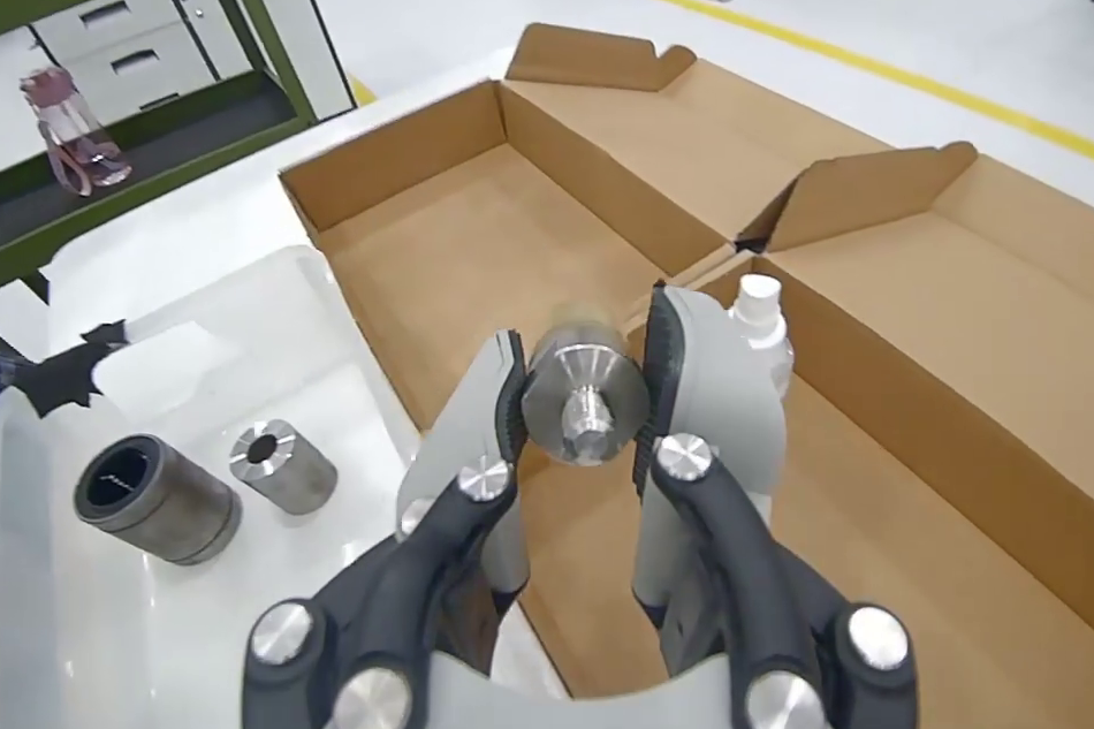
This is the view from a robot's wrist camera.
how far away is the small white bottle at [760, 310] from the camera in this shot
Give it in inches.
8.7 inches
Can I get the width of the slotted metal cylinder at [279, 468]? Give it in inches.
1.5 inches
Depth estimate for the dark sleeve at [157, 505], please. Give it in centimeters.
28.1 centimeters
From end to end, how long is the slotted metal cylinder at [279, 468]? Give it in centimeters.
6.1 centimeters
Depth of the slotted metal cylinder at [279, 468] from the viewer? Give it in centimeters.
29.8 centimeters
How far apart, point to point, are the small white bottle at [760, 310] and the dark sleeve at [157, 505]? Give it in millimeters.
317 millimeters
